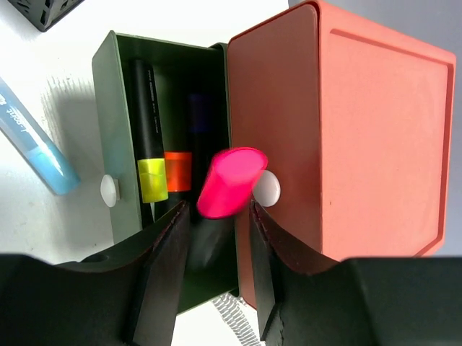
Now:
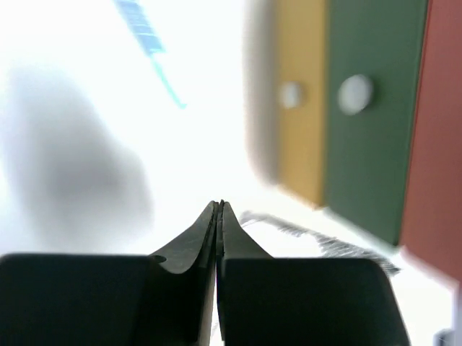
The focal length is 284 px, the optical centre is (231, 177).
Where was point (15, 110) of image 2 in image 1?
out of view
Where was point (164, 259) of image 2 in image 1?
on the gripper
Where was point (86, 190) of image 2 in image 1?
out of view
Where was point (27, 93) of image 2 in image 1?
out of view
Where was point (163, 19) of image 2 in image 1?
[38, 115]
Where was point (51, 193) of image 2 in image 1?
out of view
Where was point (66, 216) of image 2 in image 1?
out of view
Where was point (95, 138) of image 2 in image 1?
out of view
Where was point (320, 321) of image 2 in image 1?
on the gripper
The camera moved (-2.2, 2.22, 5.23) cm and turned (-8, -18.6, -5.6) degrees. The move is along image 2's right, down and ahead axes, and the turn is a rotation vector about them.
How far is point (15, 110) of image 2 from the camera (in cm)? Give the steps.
Same point in image 1: out of view, so can't triangulate
Depth: about 20.7 cm
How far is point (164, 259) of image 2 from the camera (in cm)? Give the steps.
Same point in image 1: it moves with the camera, so can't triangulate
Depth: about 7.3 cm
